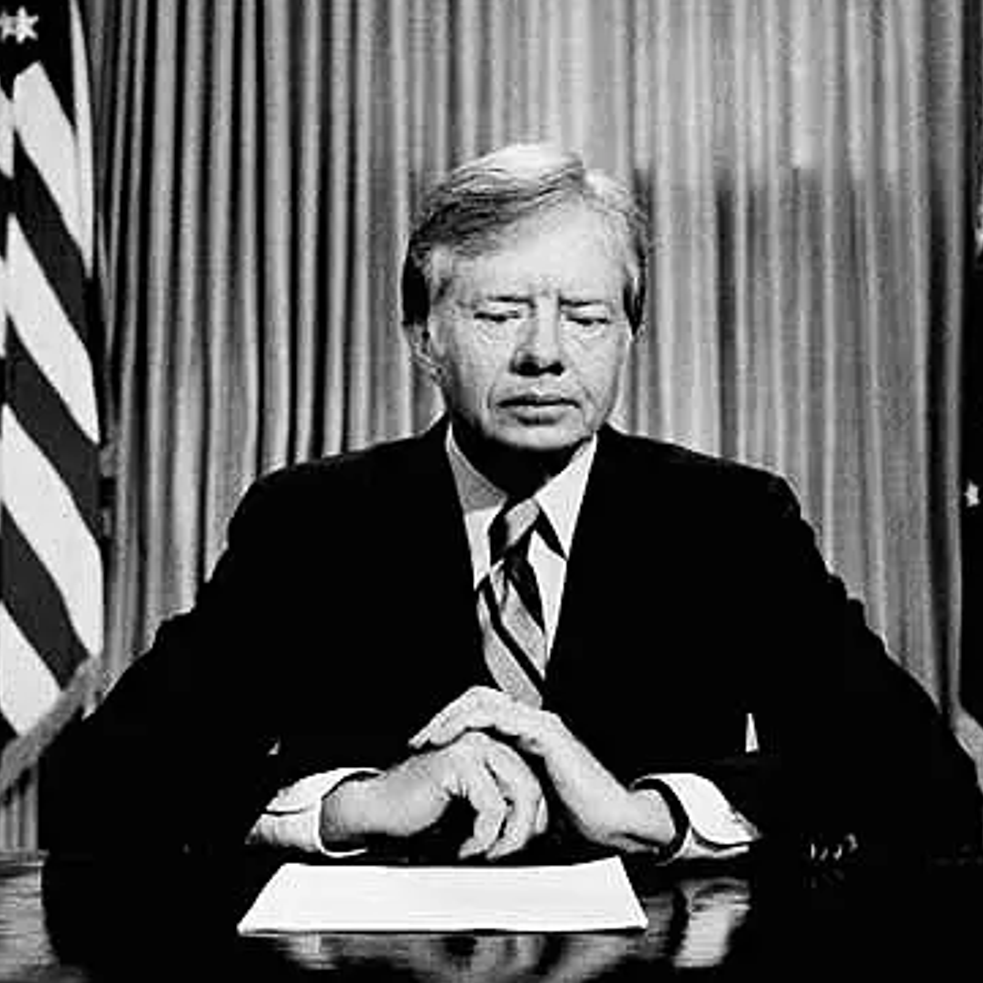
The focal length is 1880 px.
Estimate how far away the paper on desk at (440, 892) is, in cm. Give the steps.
Endpoints: (251, 902), (637, 894)
Real span: about 22.8 cm
Span in the image = sqrt((637 - 251)^2 + (902 - 894)^2) = 386 px
Distance = focal length * real span / span in the image = 1880 * 22.8 / 386 = 111.0 cm
